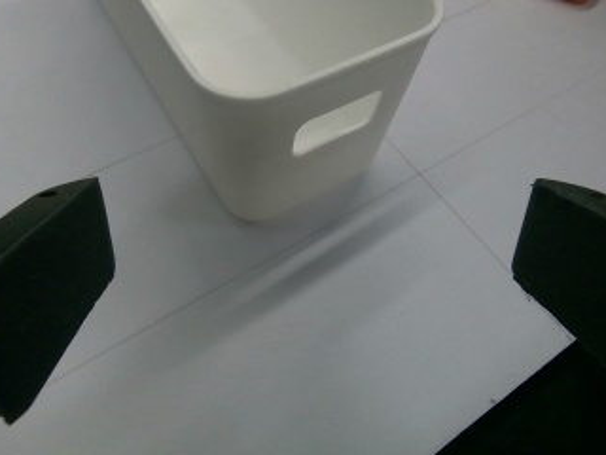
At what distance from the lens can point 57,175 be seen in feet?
0.705

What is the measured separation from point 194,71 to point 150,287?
10.7cm

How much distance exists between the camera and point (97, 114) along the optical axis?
236mm

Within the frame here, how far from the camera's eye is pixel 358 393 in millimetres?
175

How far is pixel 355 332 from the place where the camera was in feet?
0.614

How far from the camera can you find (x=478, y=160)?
0.782ft

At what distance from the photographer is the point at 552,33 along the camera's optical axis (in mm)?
295

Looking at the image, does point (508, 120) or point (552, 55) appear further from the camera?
point (552, 55)

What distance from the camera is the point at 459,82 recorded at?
0.267 metres

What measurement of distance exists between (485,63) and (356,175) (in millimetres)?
131

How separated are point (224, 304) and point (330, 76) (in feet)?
0.364

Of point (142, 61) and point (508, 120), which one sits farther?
point (508, 120)

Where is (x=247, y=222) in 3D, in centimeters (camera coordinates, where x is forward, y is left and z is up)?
(20.9, 2.9, 0.2)

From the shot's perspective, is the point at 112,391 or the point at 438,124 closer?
the point at 112,391

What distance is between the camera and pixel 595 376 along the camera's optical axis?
7.32 inches

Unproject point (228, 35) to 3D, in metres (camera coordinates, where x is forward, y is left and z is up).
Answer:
(0.272, 0.050, 0.128)

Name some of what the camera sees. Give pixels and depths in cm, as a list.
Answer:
- white bin (283, 105): 13.0 cm

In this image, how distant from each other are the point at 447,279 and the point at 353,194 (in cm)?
6.4
